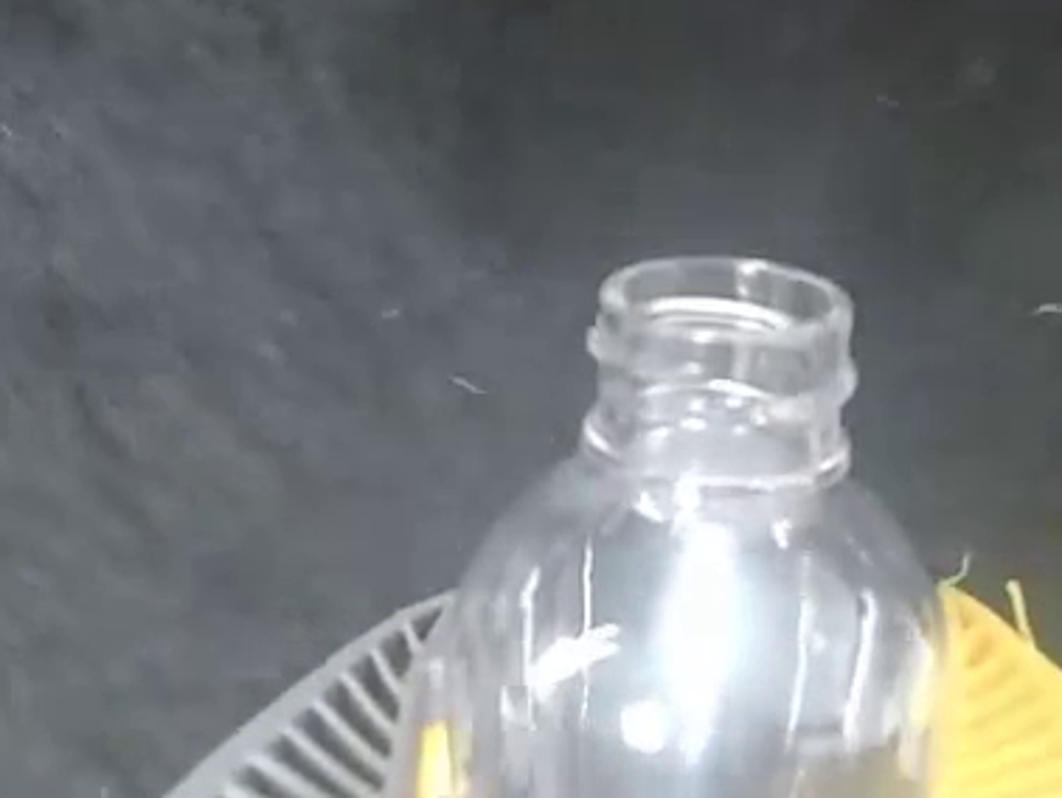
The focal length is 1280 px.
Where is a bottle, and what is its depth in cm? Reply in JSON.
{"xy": [689, 644], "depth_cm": 10.4}
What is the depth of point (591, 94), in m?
0.145
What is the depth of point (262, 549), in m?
0.169
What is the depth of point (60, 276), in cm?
14.7
